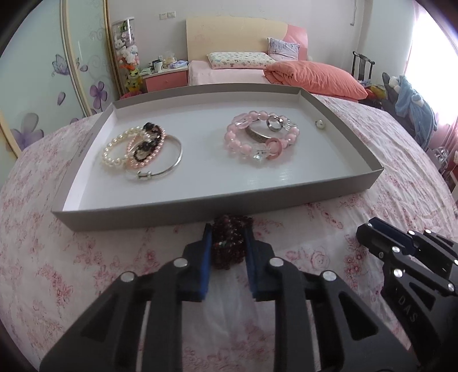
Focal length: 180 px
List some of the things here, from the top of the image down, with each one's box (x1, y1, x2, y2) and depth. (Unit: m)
1. pink pillow: [264, 61, 368, 100]; 0.863 m
2. pink nightstand: [142, 66, 188, 92]; 1.459 m
3. pink bead bracelet: [224, 111, 300, 160]; 0.173 m
4. pink bead bracelet: [127, 124, 165, 169]; 0.189 m
5. white pearl bracelet: [102, 126, 150, 167]; 0.163 m
6. silver ring: [245, 126, 272, 143]; 0.195 m
7. silver ring: [126, 134, 183, 179]; 0.156 m

